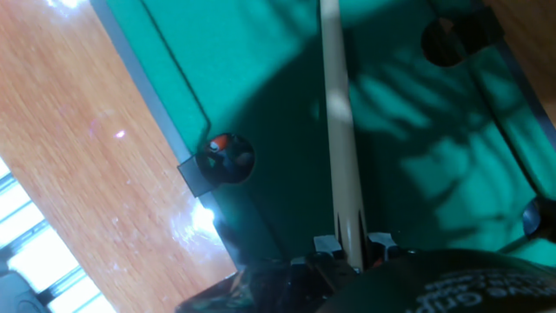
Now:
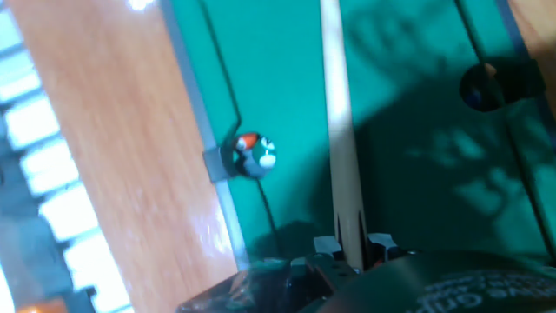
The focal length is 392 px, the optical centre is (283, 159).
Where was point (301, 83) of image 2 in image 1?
[264, 73]
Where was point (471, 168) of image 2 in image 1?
[447, 124]
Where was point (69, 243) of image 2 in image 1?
[50, 292]
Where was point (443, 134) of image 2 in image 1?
[415, 96]
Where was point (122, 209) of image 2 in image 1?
[100, 242]
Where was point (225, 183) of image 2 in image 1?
[209, 193]
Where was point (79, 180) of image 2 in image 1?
[46, 223]
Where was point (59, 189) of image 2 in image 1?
[25, 236]
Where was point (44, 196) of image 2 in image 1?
[10, 249]
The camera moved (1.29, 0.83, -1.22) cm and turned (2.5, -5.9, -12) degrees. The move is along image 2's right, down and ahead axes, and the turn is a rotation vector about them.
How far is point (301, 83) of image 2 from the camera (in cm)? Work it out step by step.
Match in image 1: (264, 73)
Lens distortion: small
Corrected for the turn = (264, 73) rotated by (-2.5, 5.9, 12) degrees = (321, 93)
Parallax in x = 321 − 301 = 20 px
Pixels from centre = 321 − 283 = 38 px
Depth = (focal length × move right − pixels from centre × move ahead) / parallax = (392 × 1.29 − 38 × (-1.22)) / 20 = (505.68 − (-46.36)) / 20 = 552.04 / 20 = 27.6 cm
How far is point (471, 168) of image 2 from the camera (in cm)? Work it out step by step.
Match in image 1: (447, 124)
Lens distortion: small
Corrected for the turn = (447, 124) rotated by (-2.5, 5.9, 12) degrees = (498, 181)
Parallax in x = 498 − 471 = 27 px
Pixels from centre = 498 − 283 = 215 px
Depth = (focal length × move right − pixels from centre × move ahead) / parallax = (392 × 1.29 − 215 × (-1.22)) / 27 = (505.68 − (-262.3)) / 27 = 767.98 / 27 = 28.4 cm
